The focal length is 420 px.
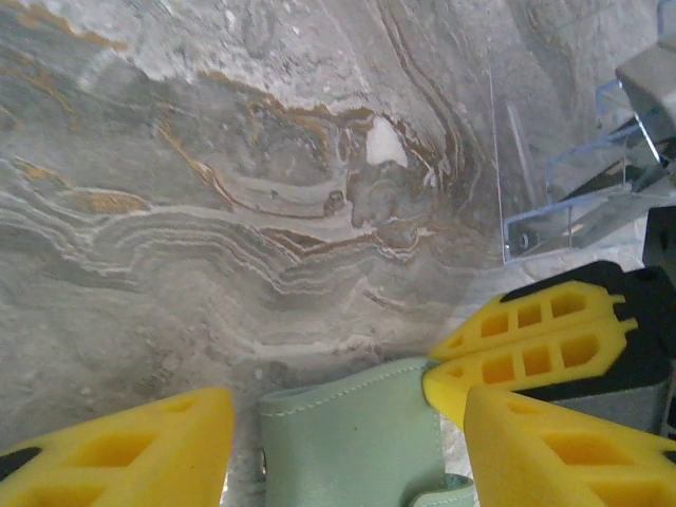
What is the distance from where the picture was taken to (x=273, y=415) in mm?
108

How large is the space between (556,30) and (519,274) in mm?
164

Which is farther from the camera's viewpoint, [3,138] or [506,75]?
[506,75]

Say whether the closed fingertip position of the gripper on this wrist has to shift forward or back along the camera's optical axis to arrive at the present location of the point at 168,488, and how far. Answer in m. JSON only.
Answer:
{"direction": "back", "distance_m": 0.030}

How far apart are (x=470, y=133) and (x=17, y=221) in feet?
0.556

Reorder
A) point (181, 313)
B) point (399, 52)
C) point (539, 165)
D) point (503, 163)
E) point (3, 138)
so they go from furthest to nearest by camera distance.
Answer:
point (539, 165), point (503, 163), point (399, 52), point (181, 313), point (3, 138)

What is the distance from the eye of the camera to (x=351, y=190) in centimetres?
13.8

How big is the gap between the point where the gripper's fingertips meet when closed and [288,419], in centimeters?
2.2

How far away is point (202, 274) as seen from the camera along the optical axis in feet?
0.341

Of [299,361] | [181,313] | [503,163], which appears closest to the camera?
[181,313]

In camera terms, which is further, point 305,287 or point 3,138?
point 305,287

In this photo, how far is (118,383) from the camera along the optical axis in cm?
9.0

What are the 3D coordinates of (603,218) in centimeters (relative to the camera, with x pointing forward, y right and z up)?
(19.9, 12.6, 1.7)

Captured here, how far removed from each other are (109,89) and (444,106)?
0.129 meters

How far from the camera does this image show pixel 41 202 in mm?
82

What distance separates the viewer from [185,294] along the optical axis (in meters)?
0.101

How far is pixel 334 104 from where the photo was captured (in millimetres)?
135

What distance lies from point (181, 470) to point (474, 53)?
0.202 meters

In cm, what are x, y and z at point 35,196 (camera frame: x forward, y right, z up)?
(8.2, -6.1, 1.1)

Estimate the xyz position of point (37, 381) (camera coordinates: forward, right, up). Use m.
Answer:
(0.081, -0.060, -0.025)

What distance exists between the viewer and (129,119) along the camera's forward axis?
94 mm

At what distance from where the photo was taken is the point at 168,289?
0.098 metres

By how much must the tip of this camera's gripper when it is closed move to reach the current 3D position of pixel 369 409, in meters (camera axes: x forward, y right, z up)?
(0.032, 0.007, -0.012)

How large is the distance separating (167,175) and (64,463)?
2.48 inches

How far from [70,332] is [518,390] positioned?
4.44 inches

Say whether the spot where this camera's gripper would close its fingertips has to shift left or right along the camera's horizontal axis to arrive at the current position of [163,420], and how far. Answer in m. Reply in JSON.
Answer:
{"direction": "left", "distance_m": 0.033}

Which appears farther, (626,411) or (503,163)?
(503,163)
